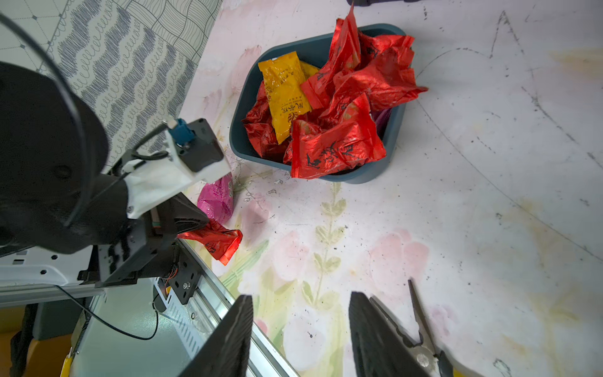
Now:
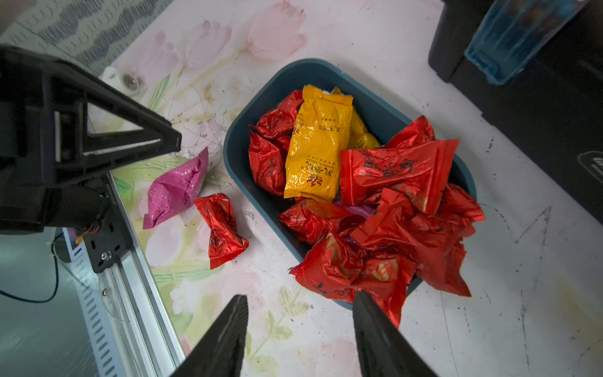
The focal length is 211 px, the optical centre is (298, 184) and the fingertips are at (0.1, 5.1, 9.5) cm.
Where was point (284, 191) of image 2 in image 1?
[277, 140]
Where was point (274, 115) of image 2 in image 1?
[257, 106]
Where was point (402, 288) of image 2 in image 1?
[367, 117]
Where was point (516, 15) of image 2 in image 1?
out of view
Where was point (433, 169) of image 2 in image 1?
[349, 32]
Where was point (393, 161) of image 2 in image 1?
[333, 59]
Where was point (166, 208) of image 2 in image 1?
[212, 217]
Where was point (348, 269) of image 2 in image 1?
[317, 130]
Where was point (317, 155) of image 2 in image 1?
[286, 99]
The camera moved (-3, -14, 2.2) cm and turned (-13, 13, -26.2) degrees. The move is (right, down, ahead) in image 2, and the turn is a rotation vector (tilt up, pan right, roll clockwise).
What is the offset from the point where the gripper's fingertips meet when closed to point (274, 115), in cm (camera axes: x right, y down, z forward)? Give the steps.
Match in image 1: (257, 106)
Lens distortion: small
Without the rotation = (257, 106) rotated by (13, -13, 26.2) degrees = (256, 16)
Parallax in y = 16 - 115 = -99 px
Pixels from centre = 16 - 184 = -168 px
Depth = (focal length × move down - pixels from centre × move ahead) / parallax = (211 × (-14) - (-168) × 2.2) / (-99) = (-2954 - (-369.6)) / (-99) = -2584.4 / (-99) = 26.1 cm
Right of the camera ≈ -2.9 cm
Down from the camera ≈ -8.0 cm
Offset = (right, down, depth) - fingertips = (-2.9, -8.0, 26.1) - (0.1, 5.1, 9.5) = (-3.0, -13.1, 16.6) cm
Between the fingers? no
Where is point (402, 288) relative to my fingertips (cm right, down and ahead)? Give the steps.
Match in image 1: (367, 117)
Lens distortion: small
Without the rotation = (367, 117) rotated by (13, -13, 26.2) degrees = (355, 96)
Parallax in y = 96 - 288 = -192 px
Pixels from centre = 96 - 184 = -88 px
Depth = (focal length × move down - pixels from centre × move ahead) / parallax = (211 × (-14) - (-88) × 2.2) / (-192) = (-2954 - (-193.6)) / (-192) = -2760.4 / (-192) = 14.4 cm
Right of the camera ≈ 7.1 cm
Down from the camera ≈ 6.6 cm
Offset = (right, down, depth) - fingertips = (7.1, 6.6, 14.4) - (0.1, 5.1, 9.5) = (7.0, 1.5, 4.9) cm
Between the fingers? no
